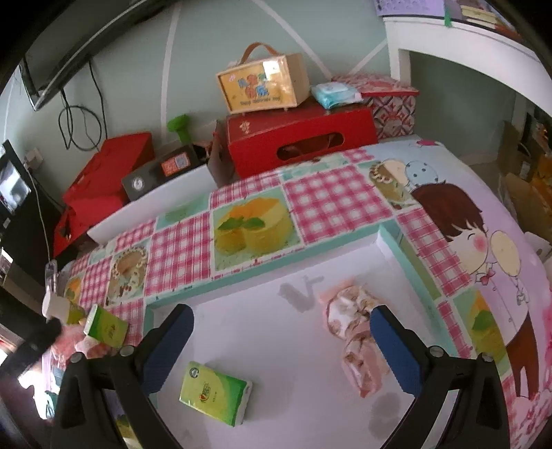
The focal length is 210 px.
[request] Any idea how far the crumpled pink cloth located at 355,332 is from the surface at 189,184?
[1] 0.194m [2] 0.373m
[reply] 2
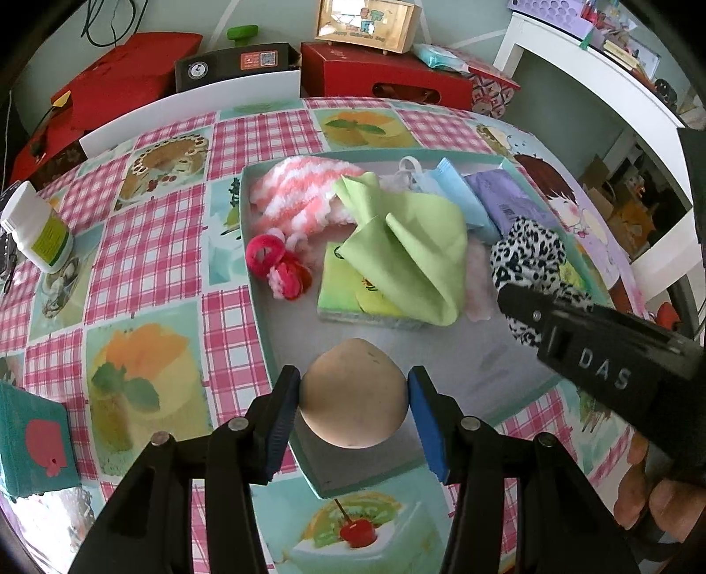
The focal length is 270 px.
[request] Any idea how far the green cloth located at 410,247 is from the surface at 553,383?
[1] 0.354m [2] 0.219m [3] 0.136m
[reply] 3
